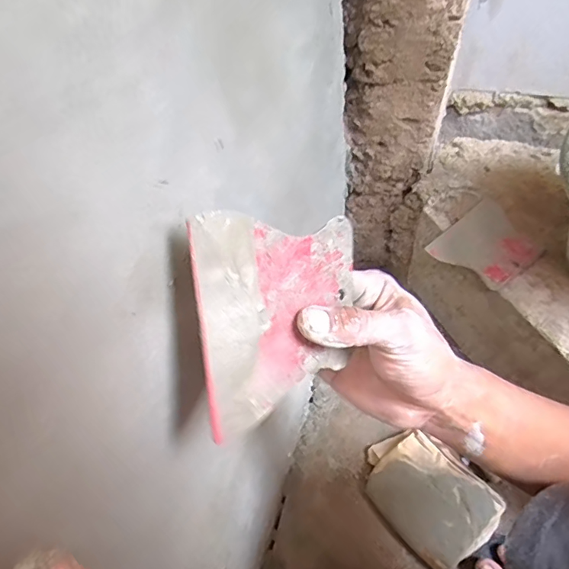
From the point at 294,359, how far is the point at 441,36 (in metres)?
0.43

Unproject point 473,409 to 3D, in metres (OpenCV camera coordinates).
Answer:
(0.126, 0.083, 0.320)

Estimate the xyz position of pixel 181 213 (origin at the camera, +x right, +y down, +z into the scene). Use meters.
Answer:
(-0.054, -0.037, 0.251)

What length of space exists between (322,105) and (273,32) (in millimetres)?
179

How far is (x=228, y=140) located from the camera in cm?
29.7

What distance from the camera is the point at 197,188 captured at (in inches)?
10.52

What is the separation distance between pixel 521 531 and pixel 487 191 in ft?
1.61

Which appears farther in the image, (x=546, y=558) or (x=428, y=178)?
(x=428, y=178)

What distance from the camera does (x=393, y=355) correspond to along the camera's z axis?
0.28 m

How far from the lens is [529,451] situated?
334 millimetres

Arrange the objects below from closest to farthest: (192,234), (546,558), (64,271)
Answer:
1. (64,271)
2. (192,234)
3. (546,558)

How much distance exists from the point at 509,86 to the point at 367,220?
33.3 cm

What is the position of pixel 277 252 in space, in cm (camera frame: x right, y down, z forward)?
(-0.4, -1.7, 26.2)

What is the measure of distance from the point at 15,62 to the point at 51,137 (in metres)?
0.02

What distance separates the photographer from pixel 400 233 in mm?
766

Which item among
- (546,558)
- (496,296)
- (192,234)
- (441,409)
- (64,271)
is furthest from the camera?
(496,296)

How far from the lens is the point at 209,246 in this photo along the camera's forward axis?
233 millimetres

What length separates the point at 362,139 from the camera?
0.66m

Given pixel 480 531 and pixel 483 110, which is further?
pixel 483 110

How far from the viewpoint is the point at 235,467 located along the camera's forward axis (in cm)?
46.6

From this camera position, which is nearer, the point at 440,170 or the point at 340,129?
the point at 340,129

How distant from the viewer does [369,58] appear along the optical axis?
56.3 centimetres

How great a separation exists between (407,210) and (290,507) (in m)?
0.47
